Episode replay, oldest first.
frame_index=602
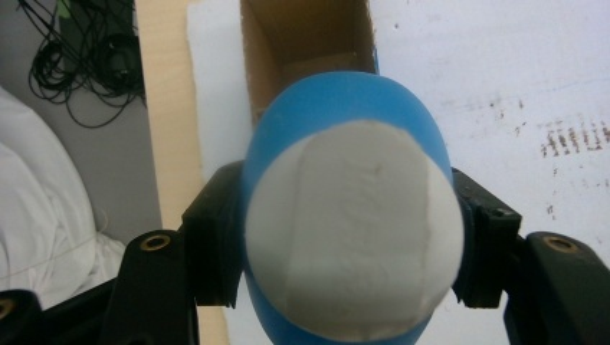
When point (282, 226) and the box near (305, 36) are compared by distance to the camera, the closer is point (282, 226).
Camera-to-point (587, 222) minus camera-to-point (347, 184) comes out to twenty-nine centimetres.
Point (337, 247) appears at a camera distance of six centimetres.
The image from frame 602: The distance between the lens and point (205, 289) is eight centimetres.
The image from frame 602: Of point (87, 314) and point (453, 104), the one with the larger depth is point (453, 104).
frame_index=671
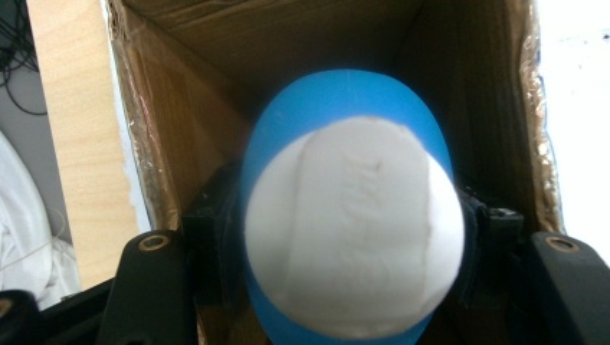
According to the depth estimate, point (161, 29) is eight centimetres from the camera.
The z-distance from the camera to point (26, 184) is one hundred five centimetres.
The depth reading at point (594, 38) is twenty-one centimetres.
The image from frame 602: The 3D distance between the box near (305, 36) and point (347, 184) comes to thirty-one centimetres.
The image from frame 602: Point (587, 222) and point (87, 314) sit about forty-six centimetres from each other.
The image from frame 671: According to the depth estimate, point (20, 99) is one hundred six centimetres from the camera.
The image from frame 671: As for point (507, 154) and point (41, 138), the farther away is point (41, 138).
